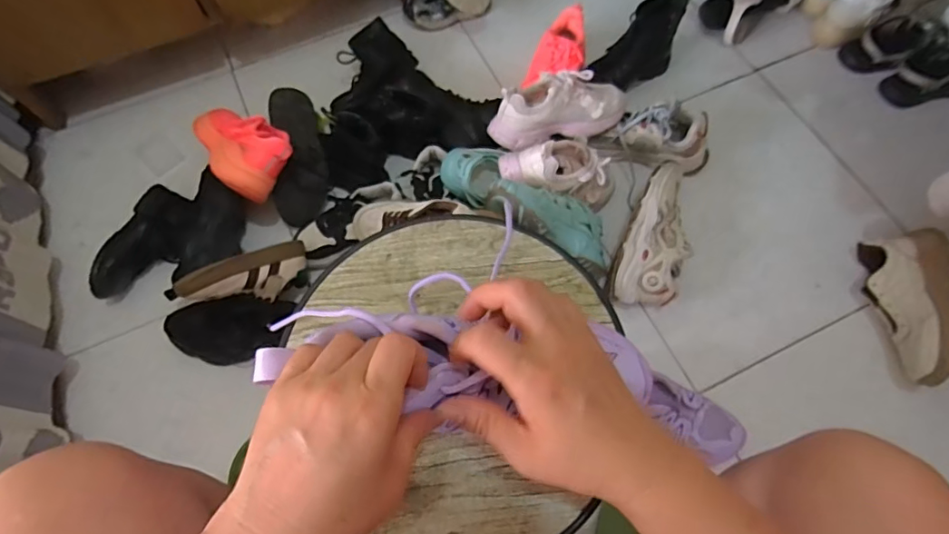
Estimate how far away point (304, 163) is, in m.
0.888
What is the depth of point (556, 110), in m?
0.833
